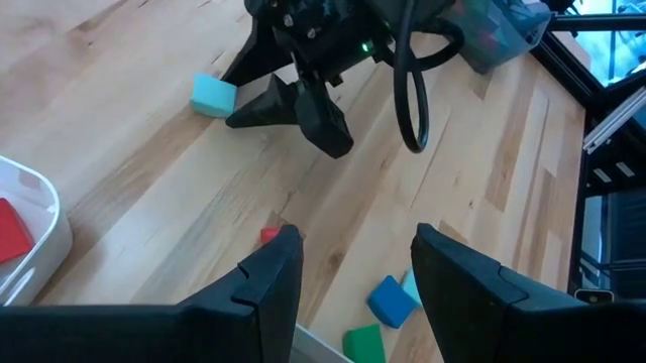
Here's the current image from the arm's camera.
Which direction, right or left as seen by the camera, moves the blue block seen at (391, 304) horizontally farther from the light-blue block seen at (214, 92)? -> Right
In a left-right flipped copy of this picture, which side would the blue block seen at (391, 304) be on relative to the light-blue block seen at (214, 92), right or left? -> Left
